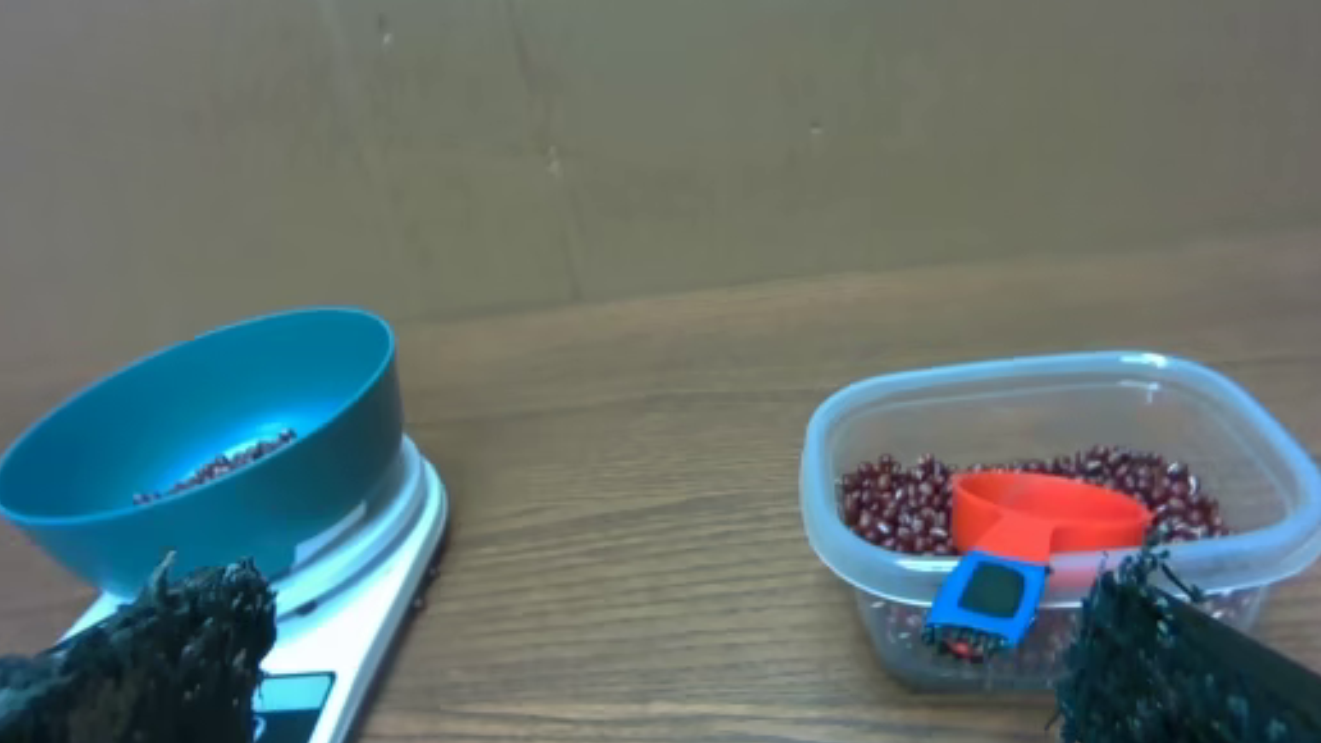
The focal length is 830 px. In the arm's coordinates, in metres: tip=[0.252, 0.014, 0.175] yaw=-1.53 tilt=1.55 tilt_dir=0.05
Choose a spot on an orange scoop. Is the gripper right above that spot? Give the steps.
Orange scoop: at (1020, 529)
Spot straight below the gripper: below the image
Gap right in the image ≈ 0.086 m
Gap up in the image ≈ 0.130 m
Image right, in the arm's axes = (cos(yaw), sin(yaw)) = (cos(-1.53), sin(-1.53)) = (0.041, -0.999)
Image up, in the arm's axes = (-sin(yaw), cos(yaw)) = (0.999, 0.041)
Move = gap right · image right + gap up · image up = 0.086 · (0.041, -0.999) + 0.130 · (0.999, 0.041) = (0.133, -0.081) m
Goal = tip + move = (0.252, 0.014) + (0.133, -0.081) = (0.385, -0.067) m
Distance to move = √(0.133² + (-0.081)²) = 0.156 m
Lined up (within 0.02 m)? 0.156 ≥ 0.02, so no
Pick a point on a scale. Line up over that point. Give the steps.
Scale: at (354, 582)
Spot straight below the gripper: below the image
Gap right in the image ≈ -0.171 m
Gap up in the image ≈ 0.199 m
Image right, in the arm's axes = (cos(yaw), sin(yaw)) = (cos(-1.53), sin(-1.53)) = (0.041, -0.999)
Image up, in the arm's axes = (-sin(yaw), cos(yaw)) = (0.999, 0.041)
Move = gap right · image right + gap up · image up = -0.171 · (0.041, -0.999) + 0.199 · (0.999, 0.041) = (0.192, 0.179) m
Goal = tip + move = (0.252, 0.014) + (0.192, 0.179) = (0.444, 0.193) m
Distance to move = √(0.192² + 0.179²) = 0.262 m
Lined up before the move (within 0.02 m)? 0.262 ≥ 0.02, so no
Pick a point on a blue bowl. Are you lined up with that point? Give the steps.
Blue bowl: at (280, 372)
Spot straight below the gripper: below the image
Gap right in the image ≈ -0.241 m
Gap up in the image ≈ 0.316 m
Image right, in the arm's axes = (cos(yaw), sin(yaw)) = (cos(-1.53), sin(-1.53)) = (0.041, -0.999)
Image up, in the arm's axes = (-sin(yaw), cos(yaw)) = (0.999, 0.041)
Move = gap right · image right + gap up · image up = -0.241 · (0.041, -0.999) + 0.316 · (0.999, 0.041) = (0.306, 0.254) m
Goal = tip + move = (0.252, 0.014) + (0.306, 0.254) = (0.558, 0.268) m
Distance to move = √(0.306² + 0.254²) = 0.398 m
Lined up (within 0.02 m)? 0.398 ≥ 0.02, so no
